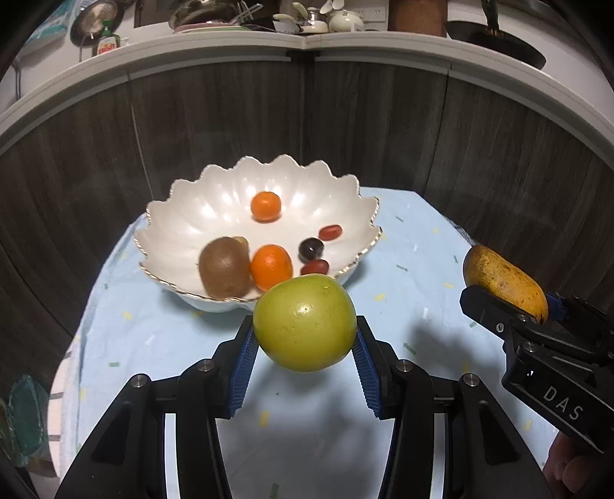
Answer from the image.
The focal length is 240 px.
- The kiwi seen at <225, 258> — depth? Use a full sentence.
- The kiwi seen at <225, 258> is at a depth of 8in.
- Can you estimate how far the light blue cloth seen at <303, 437> is from the green apple seen at <306, 318>? Use a full sentence.
- Between the green apple seen at <306, 318> and the light blue cloth seen at <303, 437>, the distance is 5in.
